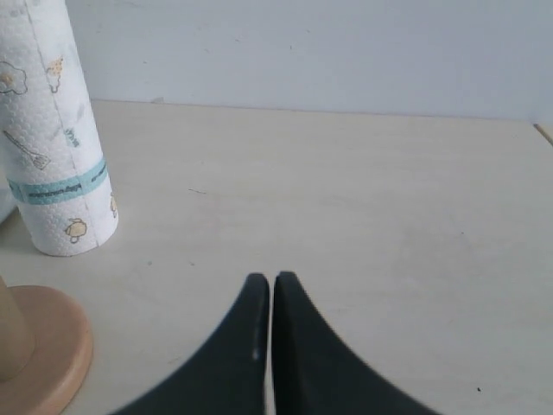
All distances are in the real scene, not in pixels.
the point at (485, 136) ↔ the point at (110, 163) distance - 533 millimeters.
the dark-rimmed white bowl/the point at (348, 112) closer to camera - No dark-rimmed white bowl in view.
